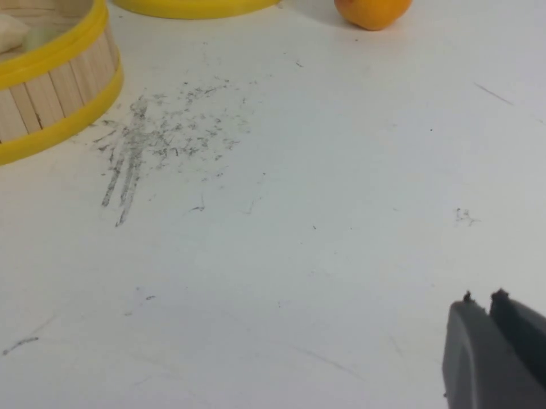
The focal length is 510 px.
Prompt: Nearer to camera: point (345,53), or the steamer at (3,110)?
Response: the steamer at (3,110)

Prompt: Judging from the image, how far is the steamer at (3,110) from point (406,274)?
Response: approximately 28 centimeters

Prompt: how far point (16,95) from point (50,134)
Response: approximately 4 centimeters

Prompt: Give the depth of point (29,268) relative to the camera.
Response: approximately 29 centimeters

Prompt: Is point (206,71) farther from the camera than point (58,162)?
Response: yes

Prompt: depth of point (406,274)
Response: approximately 28 centimeters

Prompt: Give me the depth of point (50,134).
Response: approximately 38 centimeters

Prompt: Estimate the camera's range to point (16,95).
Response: approximately 35 centimeters

